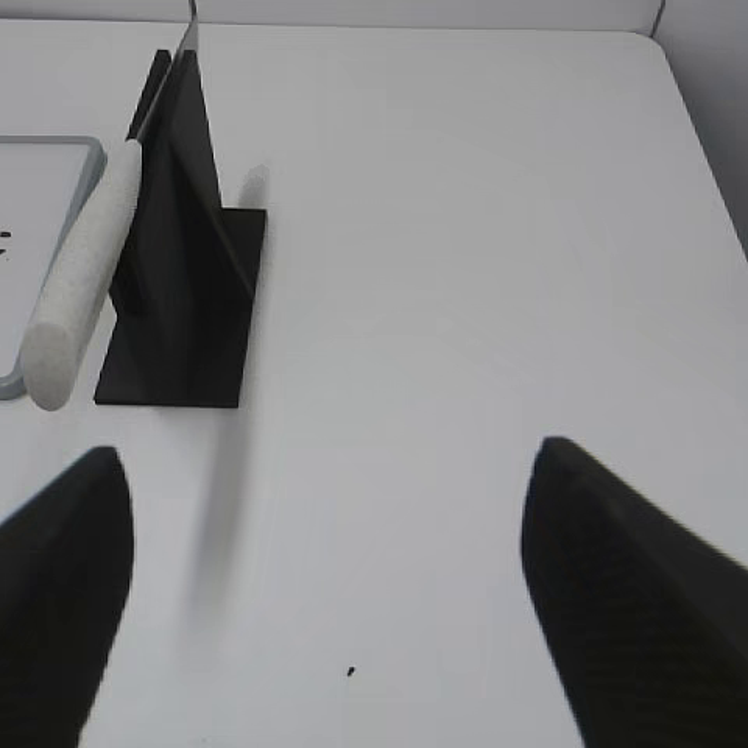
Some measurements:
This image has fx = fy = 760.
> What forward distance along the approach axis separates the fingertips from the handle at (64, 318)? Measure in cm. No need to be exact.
14 cm
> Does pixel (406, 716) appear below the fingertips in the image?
Yes
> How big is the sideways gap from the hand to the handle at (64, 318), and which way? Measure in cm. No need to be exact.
Left 9 cm
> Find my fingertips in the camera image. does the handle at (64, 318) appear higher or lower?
Higher
